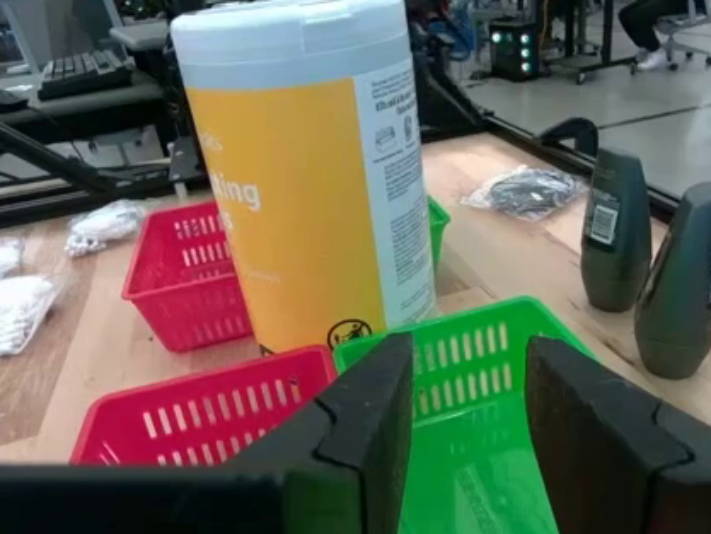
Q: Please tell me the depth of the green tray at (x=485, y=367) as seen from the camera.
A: about 29.8 cm
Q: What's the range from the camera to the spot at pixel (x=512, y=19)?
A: about 446.0 cm
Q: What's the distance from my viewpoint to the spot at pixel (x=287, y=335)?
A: about 29.0 cm
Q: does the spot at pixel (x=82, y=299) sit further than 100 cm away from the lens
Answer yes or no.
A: no
